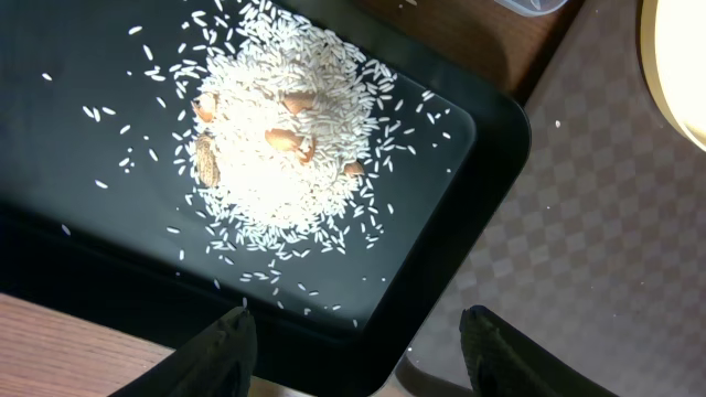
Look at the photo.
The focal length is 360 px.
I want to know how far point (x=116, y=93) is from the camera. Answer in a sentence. Its depth is about 18.0cm.
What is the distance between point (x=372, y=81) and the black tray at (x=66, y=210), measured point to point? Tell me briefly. approx 18.1cm
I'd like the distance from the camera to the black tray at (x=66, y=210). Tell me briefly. Maybe 19.5cm.
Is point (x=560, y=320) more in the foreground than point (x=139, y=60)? no
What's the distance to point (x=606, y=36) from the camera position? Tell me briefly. Roughly 19.3cm from the viewpoint.
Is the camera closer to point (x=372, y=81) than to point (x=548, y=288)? yes
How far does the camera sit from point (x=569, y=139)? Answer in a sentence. It's roughly 20.9cm from the lens.
